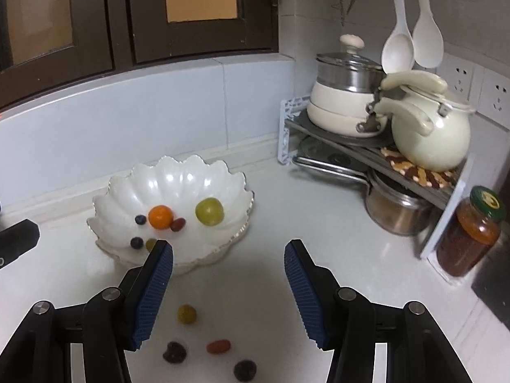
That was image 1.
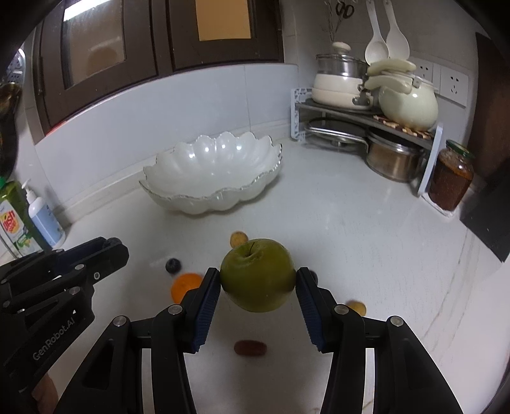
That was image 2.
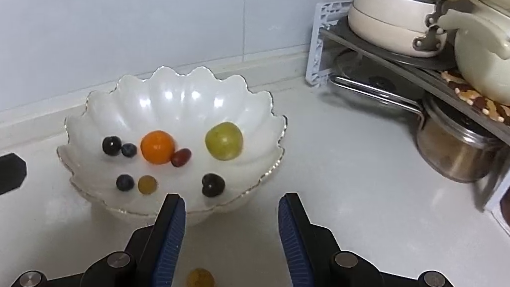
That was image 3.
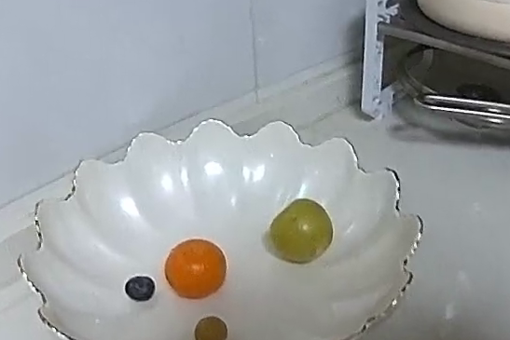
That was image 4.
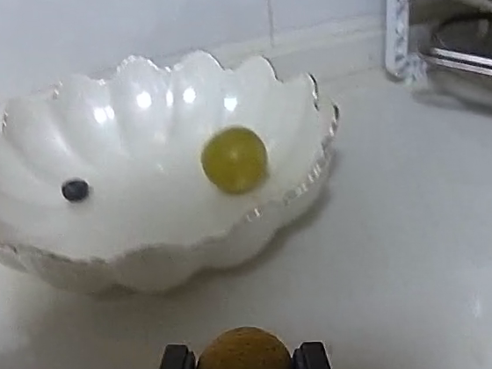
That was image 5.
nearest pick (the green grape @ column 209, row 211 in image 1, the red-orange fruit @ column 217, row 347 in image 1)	The red-orange fruit.
